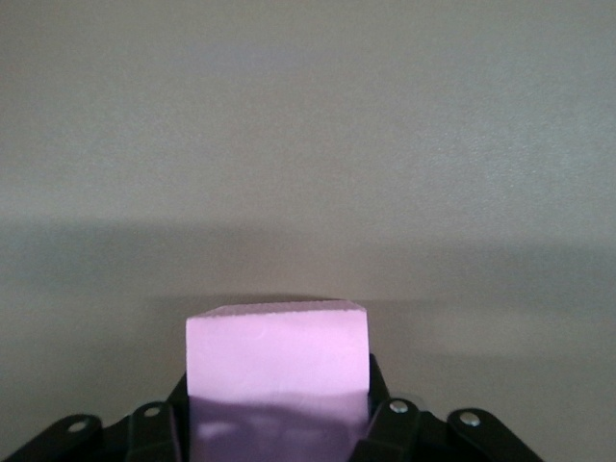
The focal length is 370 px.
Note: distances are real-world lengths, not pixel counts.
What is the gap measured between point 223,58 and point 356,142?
0.07 metres

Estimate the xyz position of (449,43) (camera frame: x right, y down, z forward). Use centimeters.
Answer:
(6.2, -8.4, 16.4)

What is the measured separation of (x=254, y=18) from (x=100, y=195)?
0.352ft

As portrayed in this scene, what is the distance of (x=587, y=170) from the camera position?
6.63 inches

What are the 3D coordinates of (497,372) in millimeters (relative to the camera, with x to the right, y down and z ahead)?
(89, 67, 177)

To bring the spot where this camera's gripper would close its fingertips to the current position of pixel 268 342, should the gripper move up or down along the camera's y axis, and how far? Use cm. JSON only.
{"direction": "up", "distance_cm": 2.5}

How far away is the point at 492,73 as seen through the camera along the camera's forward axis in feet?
0.54

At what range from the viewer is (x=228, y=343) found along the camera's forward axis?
4.60 inches

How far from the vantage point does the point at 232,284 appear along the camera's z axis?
175 mm

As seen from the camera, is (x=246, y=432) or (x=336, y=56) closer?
(x=246, y=432)

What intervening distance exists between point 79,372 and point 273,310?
11.8 cm

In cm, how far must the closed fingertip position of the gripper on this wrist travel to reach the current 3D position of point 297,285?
3.7

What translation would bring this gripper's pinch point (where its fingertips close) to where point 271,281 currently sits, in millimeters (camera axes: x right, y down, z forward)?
(-7, -37, 10)

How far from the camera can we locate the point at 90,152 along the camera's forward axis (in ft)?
0.56

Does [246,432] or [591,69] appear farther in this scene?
[591,69]

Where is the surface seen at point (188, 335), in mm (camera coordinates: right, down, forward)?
(-39, 32, 117)

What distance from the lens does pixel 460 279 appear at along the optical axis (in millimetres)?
174

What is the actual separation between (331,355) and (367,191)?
0.263 ft

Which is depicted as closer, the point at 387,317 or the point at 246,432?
the point at 246,432

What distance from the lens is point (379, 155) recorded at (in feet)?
0.55

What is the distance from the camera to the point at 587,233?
17.1cm

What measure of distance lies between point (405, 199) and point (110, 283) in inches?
5.68

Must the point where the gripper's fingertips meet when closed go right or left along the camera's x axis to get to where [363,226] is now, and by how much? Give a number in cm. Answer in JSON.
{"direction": "right", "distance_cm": 3.5}

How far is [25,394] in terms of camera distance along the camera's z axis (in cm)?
18.1

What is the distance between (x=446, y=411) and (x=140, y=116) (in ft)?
0.66
